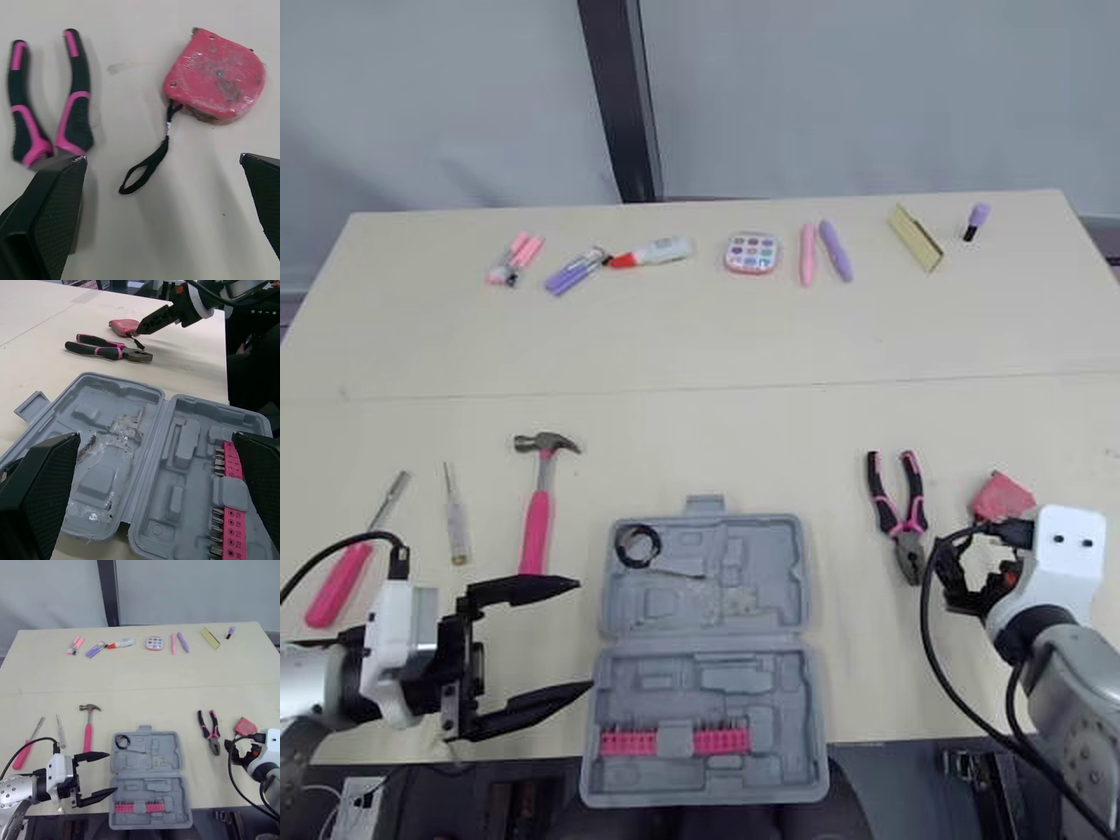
(1) Let me know the depth of the pink tape measure located at (216, 79).
Options: 0.153 meters | 0.082 meters
Solution: 0.153 meters
(2) What's the depth of the pliers located at (77, 121) in this frame?
Options: 0.066 meters | 0.014 meters | 0.030 meters | 0.146 meters
Solution: 0.146 meters
(3) How far does the camera sit from the point at (22, 124)?
Options: 0.150 meters | 0.042 meters | 0.080 meters
Solution: 0.150 meters
(4) Distance of the point at (64, 114) from the lens?
Options: 0.068 meters | 0.149 meters | 0.031 meters | 0.325 meters
Solution: 0.149 meters
(5) Say which is nearer to the lens: the point at (52, 89) or the point at (158, 254).
Options: the point at (158, 254) | the point at (52, 89)
Solution: the point at (158, 254)
(6) What is the depth value of the point at (155, 215)?
Options: 0.259 meters | 0.133 meters
Solution: 0.133 meters
(7) Can you tell how far the point at (42, 210) is from the camera?
Options: 0.061 meters | 0.129 meters
Solution: 0.061 meters
(8) camera to the point at (244, 106) distance pls
Options: 0.141 meters | 0.241 meters
Solution: 0.141 meters
